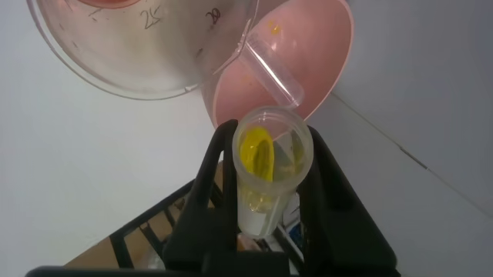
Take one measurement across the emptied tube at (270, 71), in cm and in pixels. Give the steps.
Actual span ≈ 3.1 cm
Edge pixels: (259, 82), (281, 63)
Apparent span = sqrt((281 - 259)^2 + (82 - 63)^2) = 29 px
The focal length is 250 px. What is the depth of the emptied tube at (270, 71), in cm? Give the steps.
Depth = focal length * actual span / apparent span = 250 * 3.1 / 29 = 26.7 cm
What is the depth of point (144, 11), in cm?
18.2
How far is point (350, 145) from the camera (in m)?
0.438
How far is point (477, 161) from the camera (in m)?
0.268
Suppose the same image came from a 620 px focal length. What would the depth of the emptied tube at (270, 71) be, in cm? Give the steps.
Depth = focal length * actual span / apparent span = 620 * 3.1 / 29 = 66.3 cm
